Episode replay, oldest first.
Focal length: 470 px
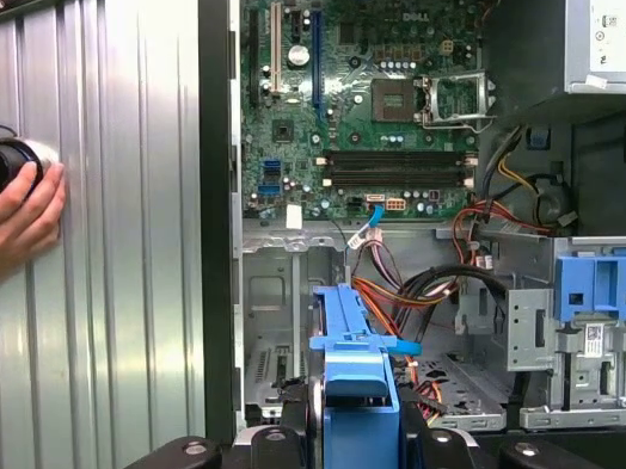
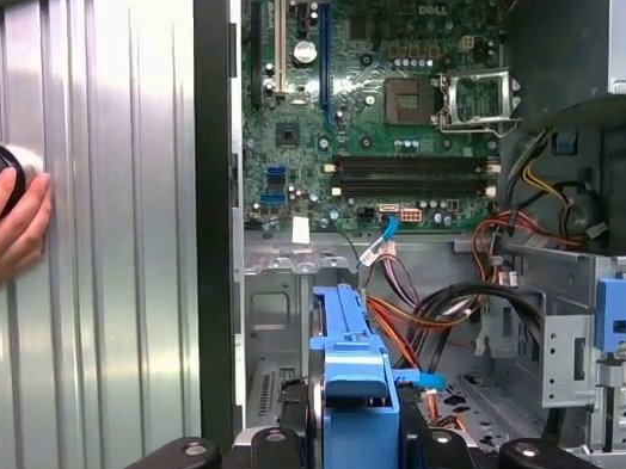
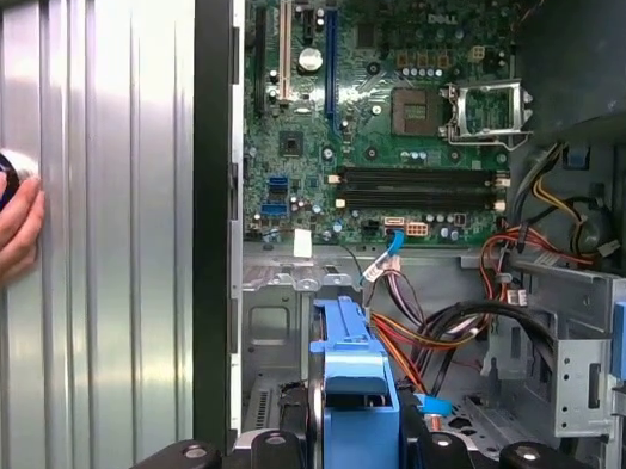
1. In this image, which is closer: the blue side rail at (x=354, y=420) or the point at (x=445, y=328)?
The nearer one is the blue side rail at (x=354, y=420).
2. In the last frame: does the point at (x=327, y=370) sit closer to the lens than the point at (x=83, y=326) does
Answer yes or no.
Yes
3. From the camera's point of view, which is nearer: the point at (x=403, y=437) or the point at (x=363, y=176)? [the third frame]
Pretty sure it's the point at (x=403, y=437).
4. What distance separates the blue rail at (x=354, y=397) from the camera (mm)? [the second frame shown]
It's roughly 130 mm from the lens.
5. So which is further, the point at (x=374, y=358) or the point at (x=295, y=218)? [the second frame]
The point at (x=295, y=218) is the farther one.
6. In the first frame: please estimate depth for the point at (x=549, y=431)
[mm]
346 mm, roughly.
